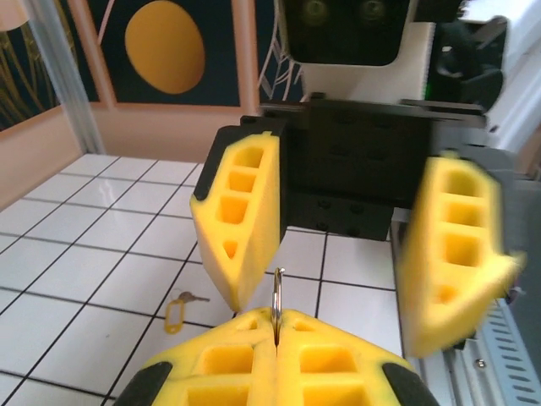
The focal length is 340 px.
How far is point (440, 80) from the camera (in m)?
0.215
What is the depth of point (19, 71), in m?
0.671
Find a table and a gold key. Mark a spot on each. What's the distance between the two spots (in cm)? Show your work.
Table: at (84, 222), depth ≈ 58.5 cm
Gold key: at (179, 307), depth ≈ 43.0 cm
Offset across the image ≈ 23.2 cm
Depth offset = 58.5 - 43.0 = 15.5 cm
Total distance = sqrt(offset across the image^2 + depth offset^2) = sqrt(23.2^2 + 15.5^2) = 27.9 cm
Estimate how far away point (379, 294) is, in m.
0.437
